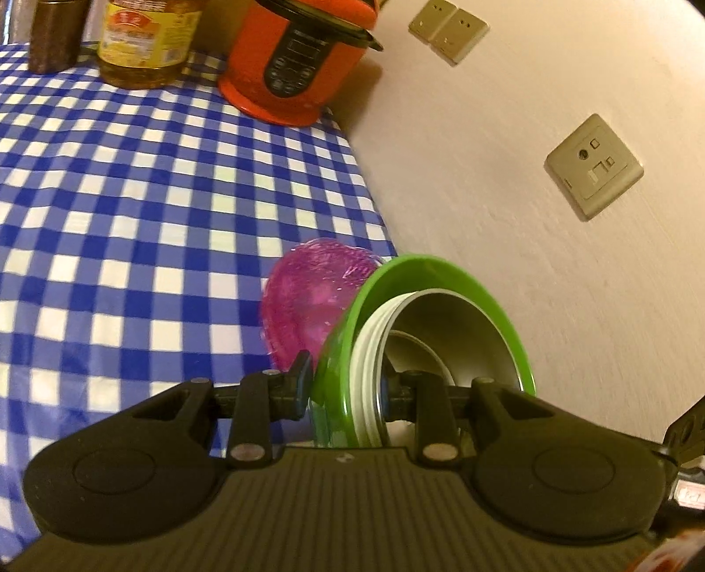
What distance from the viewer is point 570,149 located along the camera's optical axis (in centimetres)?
26.5

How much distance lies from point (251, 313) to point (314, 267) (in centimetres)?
8.1

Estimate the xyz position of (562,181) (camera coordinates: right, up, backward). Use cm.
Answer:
(22.9, 10.3, -28.0)

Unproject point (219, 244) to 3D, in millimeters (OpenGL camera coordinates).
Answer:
(-132, 36, -328)

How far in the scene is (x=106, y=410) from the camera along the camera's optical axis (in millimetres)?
187

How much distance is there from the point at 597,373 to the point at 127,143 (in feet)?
1.948

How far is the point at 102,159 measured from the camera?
0.960 feet

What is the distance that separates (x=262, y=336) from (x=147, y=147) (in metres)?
0.285

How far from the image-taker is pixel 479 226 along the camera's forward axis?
372 mm

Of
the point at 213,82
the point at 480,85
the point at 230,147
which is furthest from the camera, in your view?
the point at 213,82

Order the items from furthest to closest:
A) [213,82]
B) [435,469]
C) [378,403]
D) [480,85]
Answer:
1. [213,82]
2. [480,85]
3. [378,403]
4. [435,469]

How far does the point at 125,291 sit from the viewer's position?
0.245 meters

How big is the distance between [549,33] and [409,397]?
0.445m

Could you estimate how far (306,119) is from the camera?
532mm

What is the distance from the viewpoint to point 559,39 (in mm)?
250

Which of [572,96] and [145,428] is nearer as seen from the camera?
[145,428]

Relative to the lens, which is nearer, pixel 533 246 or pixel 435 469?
pixel 435 469

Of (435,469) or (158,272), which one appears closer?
(435,469)

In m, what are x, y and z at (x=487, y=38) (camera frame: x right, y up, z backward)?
(0.201, 0.339, -0.339)

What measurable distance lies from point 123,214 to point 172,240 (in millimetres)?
64

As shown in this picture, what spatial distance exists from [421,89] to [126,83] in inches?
18.49

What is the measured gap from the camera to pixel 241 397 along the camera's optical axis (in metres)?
0.085

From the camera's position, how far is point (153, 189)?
0.315 metres
